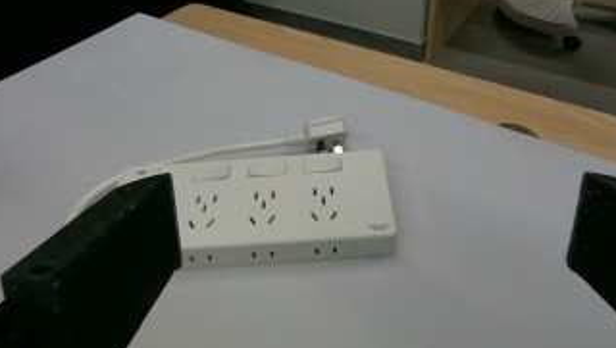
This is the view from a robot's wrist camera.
<question>How far away does the spot at pixel (x=193, y=16) sit from the point where this was shot in cm? Reply in plain English.</question>
<answer>Somewhere near 65.3 centimeters.</answer>
<question>In this photo, does the spot at pixel (x=422, y=329) lie less than 20 centimeters from the point the shot was taken from?</question>
<answer>nope</answer>
<question>How far into the scene is the spot at pixel (x=609, y=247), counting from the camera in cm? Reply in plain English.</question>
<answer>Roughly 8.0 centimeters from the viewpoint.</answer>
<question>Tell me if the spot at pixel (x=484, y=172) is farther away than the spot at pixel (x=599, y=47).</question>
<answer>nope</answer>
<question>I'd like the distance from the camera to the spot at pixel (x=357, y=202). Use cm. Reply in plain English.</question>
<answer>Depth: 29.8 centimeters.</answer>
<question>I'd like the distance from the camera to the spot at pixel (x=291, y=141). Use cm. Reply in plain English.</question>
<answer>About 35.7 centimeters.</answer>
